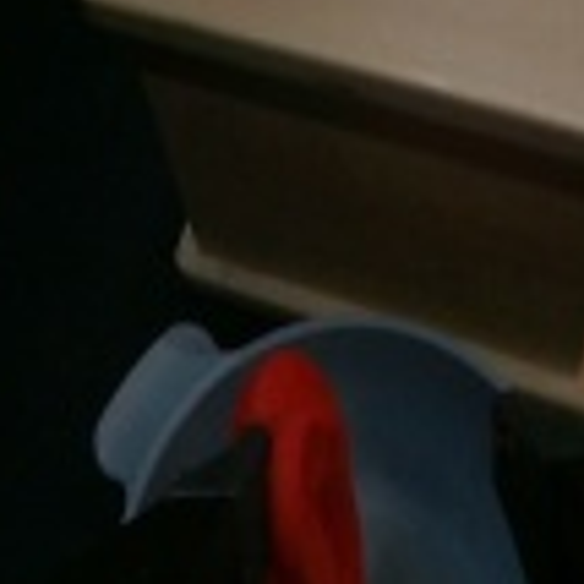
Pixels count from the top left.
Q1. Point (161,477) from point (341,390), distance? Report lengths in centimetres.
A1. 5.7 cm.

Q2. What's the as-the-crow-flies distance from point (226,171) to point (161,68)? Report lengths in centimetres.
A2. 3.5 cm.

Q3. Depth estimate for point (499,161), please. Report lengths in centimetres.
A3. 21.3 cm.

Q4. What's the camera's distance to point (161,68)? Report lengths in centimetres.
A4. 24.2 cm.

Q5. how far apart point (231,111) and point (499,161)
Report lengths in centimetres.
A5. 7.7 cm.

